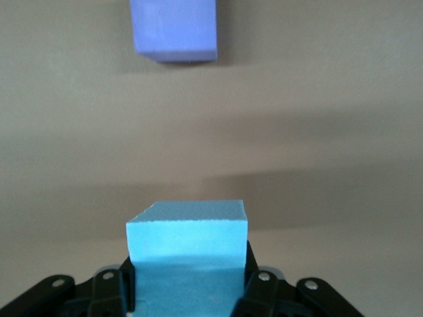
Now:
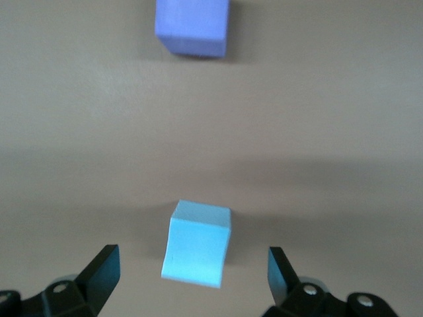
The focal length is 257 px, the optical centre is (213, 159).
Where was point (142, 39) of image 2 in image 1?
[122, 50]
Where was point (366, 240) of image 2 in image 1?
[383, 234]
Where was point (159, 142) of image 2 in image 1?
[157, 160]
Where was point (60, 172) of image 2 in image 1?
[58, 202]
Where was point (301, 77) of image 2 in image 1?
[304, 72]
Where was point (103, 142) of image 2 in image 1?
[98, 167]
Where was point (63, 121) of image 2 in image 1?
[50, 149]
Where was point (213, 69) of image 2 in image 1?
[206, 74]
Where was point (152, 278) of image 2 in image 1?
hidden
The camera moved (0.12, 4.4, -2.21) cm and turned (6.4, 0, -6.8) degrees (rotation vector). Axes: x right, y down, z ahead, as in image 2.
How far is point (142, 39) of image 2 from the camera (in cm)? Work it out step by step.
Match in image 1: (122, 50)
Lens distortion: small
Without the rotation = (122, 50) rotated by (-6.4, 0, 6.8) degrees = (137, 73)
Parallax in y = 73 - 39 = 34 px
Pixels from centre = 73 - 159 = -86 px
Depth = (focal length * move down - pixels from centre * move ahead) / parallax = (257 * 4.4 - (-86) * (-2.21)) / 34 = (1130.8 - 190.06) / 34 = 940.74 / 34 = 27.7 cm
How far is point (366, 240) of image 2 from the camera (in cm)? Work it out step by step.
Match in image 1: (383, 234)
Lens distortion: small
Without the rotation = (383, 234) rotated by (-6.4, 0, 6.8) degrees = (378, 287)
Parallax in y = 287 - 240 = 47 px
Pixels from centre = 287 - 159 = 128 px
Depth = (focal length * move down - pixels from centre * move ahead) / parallax = (257 * 4.4 - 128 * (-2.21)) / 47 = (1130.8 - (-282.88)) / 47 = 1413.68 / 47 = 30.1 cm
